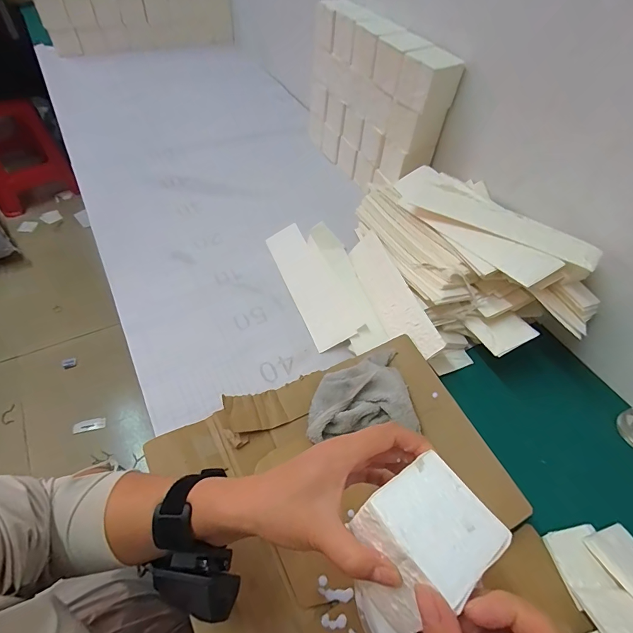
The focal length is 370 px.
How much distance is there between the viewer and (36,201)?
5.899 feet

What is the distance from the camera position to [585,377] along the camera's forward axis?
577 mm

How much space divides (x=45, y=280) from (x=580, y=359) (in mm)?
1798

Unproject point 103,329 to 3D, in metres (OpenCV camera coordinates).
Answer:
(-0.768, 0.046, 1.339)

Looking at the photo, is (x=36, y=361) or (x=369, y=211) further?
(x=36, y=361)

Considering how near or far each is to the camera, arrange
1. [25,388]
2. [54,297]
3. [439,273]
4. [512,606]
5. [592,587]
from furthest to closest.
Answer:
[54,297]
[25,388]
[439,273]
[592,587]
[512,606]

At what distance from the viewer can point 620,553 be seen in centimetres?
40.0

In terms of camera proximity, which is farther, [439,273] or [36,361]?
[36,361]

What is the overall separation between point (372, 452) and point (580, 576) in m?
0.323

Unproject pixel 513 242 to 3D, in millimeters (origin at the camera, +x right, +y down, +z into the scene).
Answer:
(261, -98, 493)

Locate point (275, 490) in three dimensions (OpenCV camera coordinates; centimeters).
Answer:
(-2.8, 12.0, 25.7)

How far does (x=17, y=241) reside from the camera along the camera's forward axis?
61.85 inches

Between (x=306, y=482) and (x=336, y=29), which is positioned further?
(x=336, y=29)

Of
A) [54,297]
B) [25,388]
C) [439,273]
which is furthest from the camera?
[54,297]

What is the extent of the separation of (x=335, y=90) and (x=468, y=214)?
1.463ft

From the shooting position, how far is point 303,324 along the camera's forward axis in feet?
1.832

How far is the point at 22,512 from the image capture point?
0.274m

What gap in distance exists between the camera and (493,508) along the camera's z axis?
416mm

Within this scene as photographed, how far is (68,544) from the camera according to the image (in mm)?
297

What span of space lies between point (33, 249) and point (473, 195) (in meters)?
1.736

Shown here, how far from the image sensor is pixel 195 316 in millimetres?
576

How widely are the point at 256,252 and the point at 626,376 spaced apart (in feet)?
1.971

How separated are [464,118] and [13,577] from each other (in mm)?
805
